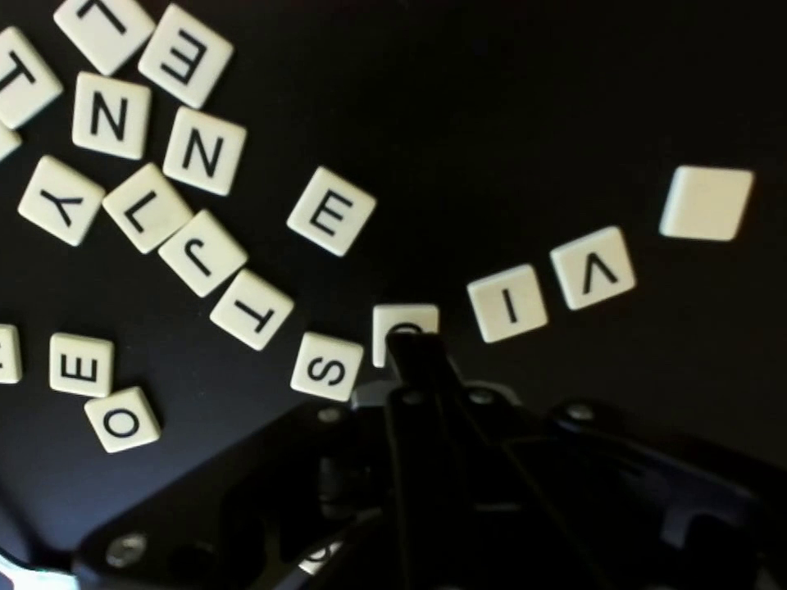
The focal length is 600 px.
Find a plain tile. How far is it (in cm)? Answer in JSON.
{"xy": [707, 203], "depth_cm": 16.2}
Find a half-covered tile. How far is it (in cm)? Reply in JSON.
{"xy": [404, 315], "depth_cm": 17.7}
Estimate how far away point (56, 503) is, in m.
0.21
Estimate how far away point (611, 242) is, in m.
0.17
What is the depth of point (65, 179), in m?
0.17
